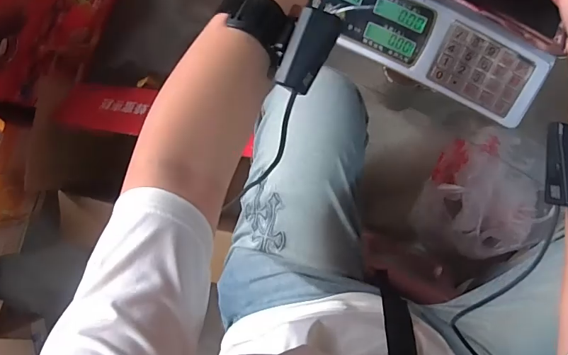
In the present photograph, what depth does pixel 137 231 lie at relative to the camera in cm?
27.4

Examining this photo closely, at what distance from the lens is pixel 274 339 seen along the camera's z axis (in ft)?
1.525

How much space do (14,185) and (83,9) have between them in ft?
1.548

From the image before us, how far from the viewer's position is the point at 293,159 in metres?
0.531

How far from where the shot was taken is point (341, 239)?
1.824 ft

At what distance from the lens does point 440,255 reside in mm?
923

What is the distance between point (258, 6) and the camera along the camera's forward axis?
0.331 metres

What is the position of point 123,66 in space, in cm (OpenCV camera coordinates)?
(-47.9, -32.7, 120.5)

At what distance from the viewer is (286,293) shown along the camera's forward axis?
0.518 m

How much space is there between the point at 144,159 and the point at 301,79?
13.6cm

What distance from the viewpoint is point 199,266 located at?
0.963 feet

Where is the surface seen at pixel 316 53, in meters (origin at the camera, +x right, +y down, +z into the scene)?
(0.025, -0.099, 0.337)

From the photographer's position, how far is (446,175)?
0.903 meters

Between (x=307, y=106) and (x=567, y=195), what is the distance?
1.061 feet

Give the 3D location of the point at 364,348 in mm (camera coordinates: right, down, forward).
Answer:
(83, 182, 432)
